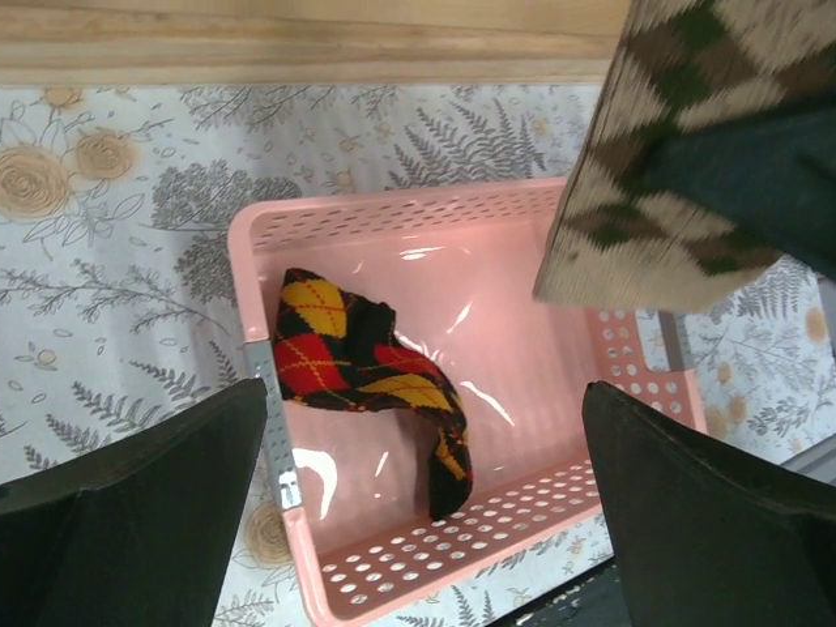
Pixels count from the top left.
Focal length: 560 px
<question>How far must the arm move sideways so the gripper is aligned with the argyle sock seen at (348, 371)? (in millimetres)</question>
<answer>From here, 48 millimetres to the left.</answer>
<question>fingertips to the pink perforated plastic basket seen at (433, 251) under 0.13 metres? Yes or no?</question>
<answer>no</answer>
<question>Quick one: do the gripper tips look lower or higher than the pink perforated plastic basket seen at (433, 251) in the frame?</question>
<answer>The gripper tips are lower in the frame.</answer>
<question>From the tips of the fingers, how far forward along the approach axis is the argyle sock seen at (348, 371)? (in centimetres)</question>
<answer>Around 10.4 centimetres to go.</answer>
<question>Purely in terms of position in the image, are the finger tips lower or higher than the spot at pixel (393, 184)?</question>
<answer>The finger tips are lower in the image.</answer>
